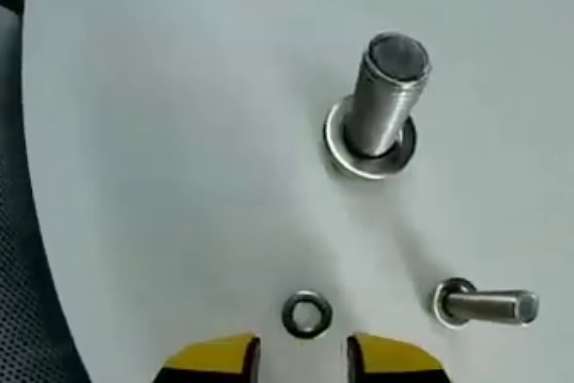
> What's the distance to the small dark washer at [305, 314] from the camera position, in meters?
0.14 m
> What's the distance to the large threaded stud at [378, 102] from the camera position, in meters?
0.10 m
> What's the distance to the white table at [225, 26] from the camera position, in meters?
0.18 m
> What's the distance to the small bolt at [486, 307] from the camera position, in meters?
0.09 m
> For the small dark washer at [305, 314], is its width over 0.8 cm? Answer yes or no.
yes
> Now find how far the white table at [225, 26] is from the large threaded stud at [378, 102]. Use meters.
0.12 m
